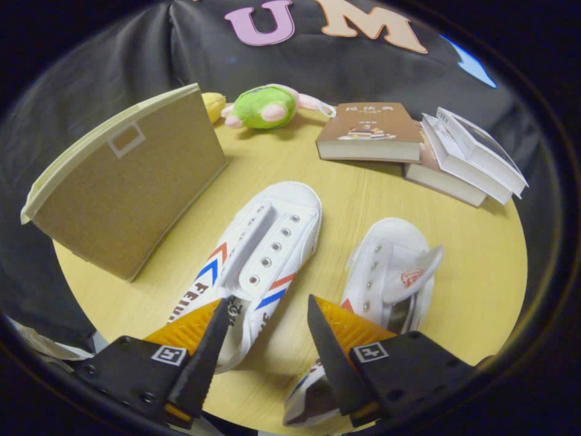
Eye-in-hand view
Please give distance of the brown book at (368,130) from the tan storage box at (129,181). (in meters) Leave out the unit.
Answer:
0.358
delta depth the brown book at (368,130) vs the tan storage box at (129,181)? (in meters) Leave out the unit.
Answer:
0.130
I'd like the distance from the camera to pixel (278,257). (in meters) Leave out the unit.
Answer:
0.160
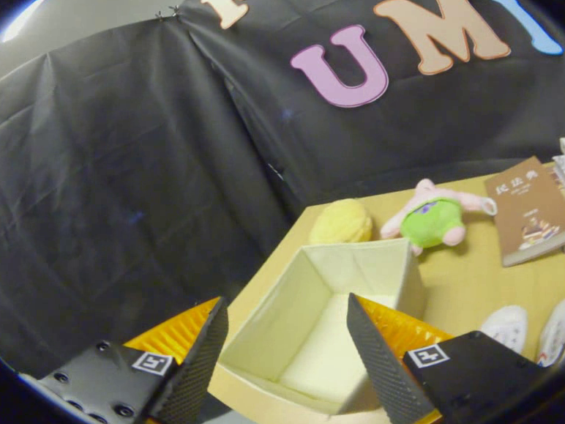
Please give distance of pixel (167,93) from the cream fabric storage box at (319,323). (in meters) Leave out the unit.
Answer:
0.980
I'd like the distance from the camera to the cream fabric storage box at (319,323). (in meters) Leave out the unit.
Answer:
0.410
